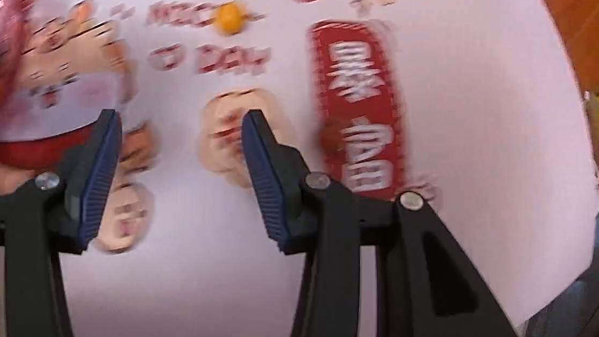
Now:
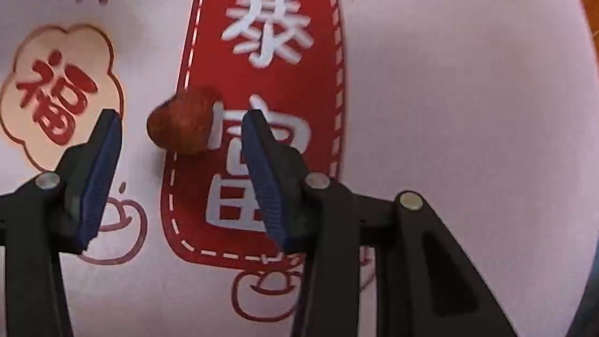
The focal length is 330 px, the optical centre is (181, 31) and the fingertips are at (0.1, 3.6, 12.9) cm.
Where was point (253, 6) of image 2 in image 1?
[345, 67]
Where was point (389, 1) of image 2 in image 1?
[421, 51]
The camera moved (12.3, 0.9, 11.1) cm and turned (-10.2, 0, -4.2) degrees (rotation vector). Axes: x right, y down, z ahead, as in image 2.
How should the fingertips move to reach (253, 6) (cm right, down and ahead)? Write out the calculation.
Same point in image 1: (345, 67)
Lens distortion: too large to triangulate
Depth ≈ 19.9 cm
Right of the camera ≈ 4.5 cm
Down from the camera ≈ -1.5 cm
From the fingertips = (right, down, depth) - fingertips = (4.5, -1.5, 19.9) - (0.1, 3.6, 12.9) = (4.4, -5.1, 7.0) cm
Between the fingers? no
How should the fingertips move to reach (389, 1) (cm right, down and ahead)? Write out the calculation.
Same point in image 1: (421, 51)
Lens distortion: too large to triangulate
Depth ≈ 19.5 cm
Right of the camera ≈ 14.4 cm
Down from the camera ≈ -2.1 cm
From the fingertips = (right, down, depth) - fingertips = (14.4, -2.1, 19.5) - (0.1, 3.6, 12.9) = (14.3, -5.7, 6.6) cm
Between the fingers? no
